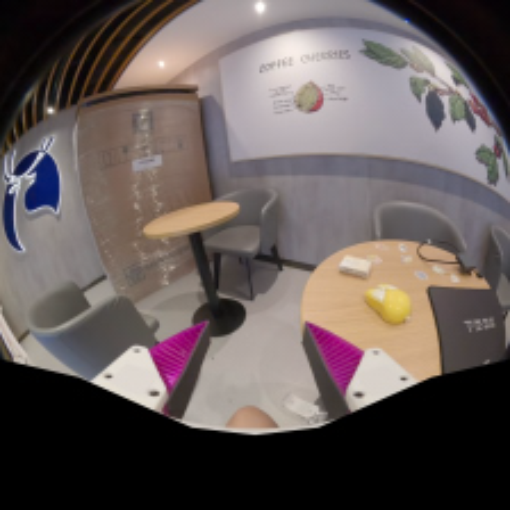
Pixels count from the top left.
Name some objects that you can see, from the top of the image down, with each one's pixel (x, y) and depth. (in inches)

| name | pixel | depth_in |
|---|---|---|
| large cardboard box | [140, 151] | 49.9 |
| gray chair | [397, 219] | 36.9 |
| gray chair | [251, 233] | 65.1 |
| small white box | [360, 267] | 14.6 |
| round wooden table | [331, 299] | 13.0 |
| yellow pear-shaped object | [392, 303] | 9.7 |
| round wooden table | [224, 315] | 55.9 |

